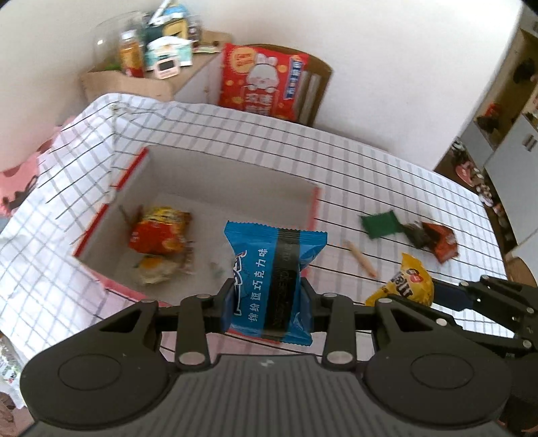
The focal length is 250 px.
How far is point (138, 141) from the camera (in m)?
0.50
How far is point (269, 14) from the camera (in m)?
0.80
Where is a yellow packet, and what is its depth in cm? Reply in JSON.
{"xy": [412, 282], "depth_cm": 15.4}
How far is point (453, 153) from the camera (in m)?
2.13
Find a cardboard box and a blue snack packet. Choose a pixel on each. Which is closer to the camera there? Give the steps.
Cardboard box: pixel (219, 190), depth ~ 39.9 cm
Blue snack packet: pixel (271, 257), depth ~ 12.8 cm
Comparison: 12.8 < 39.9
Answer: blue snack packet
